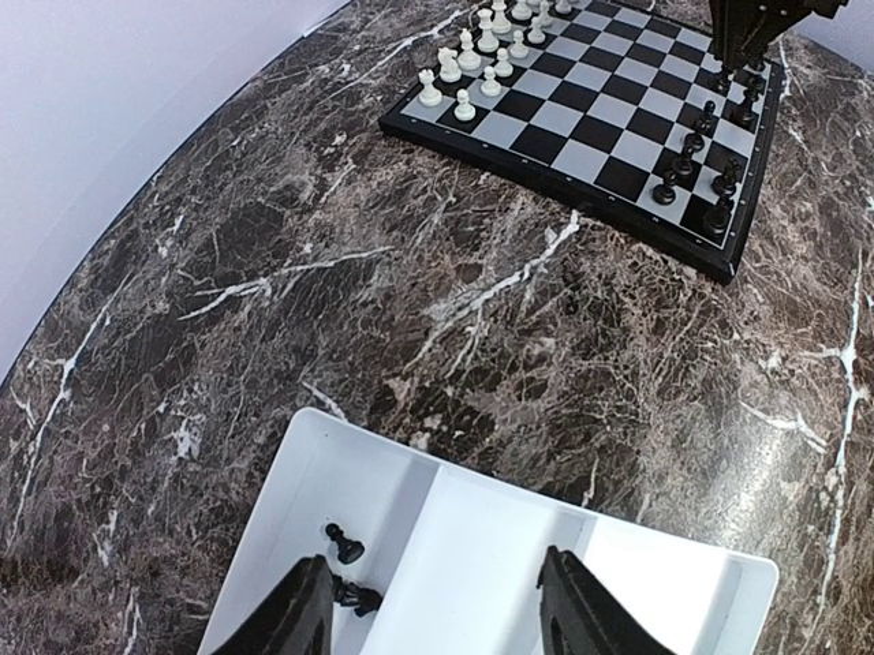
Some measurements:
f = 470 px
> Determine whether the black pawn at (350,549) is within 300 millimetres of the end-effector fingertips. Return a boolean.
true
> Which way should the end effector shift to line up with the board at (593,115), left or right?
Right, no doubt.
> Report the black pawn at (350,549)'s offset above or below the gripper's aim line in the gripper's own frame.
Move 112 millimetres down.
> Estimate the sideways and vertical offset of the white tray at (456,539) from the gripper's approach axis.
It's 13 millimetres right and 108 millimetres down.
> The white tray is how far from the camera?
230 millimetres or so.
